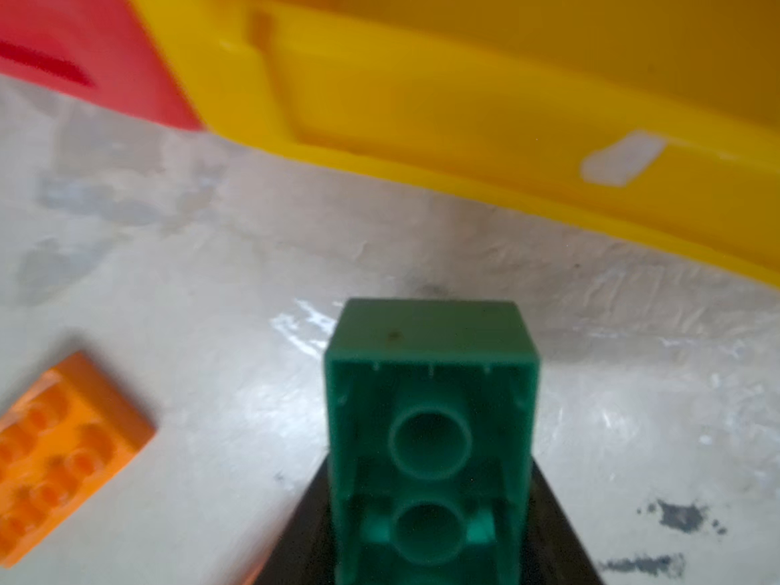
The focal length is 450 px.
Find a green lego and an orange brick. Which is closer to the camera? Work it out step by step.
Green lego: at (400, 530), depth ~ 7.3 cm
Orange brick: at (69, 432), depth ~ 12.2 cm
Depths: 7.3 < 12.2
Closer to the camera: green lego
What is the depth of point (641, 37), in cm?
9.4
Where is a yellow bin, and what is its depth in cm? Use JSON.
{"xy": [471, 48], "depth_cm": 5.9}
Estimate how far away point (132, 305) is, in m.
0.123
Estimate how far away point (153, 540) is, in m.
0.141
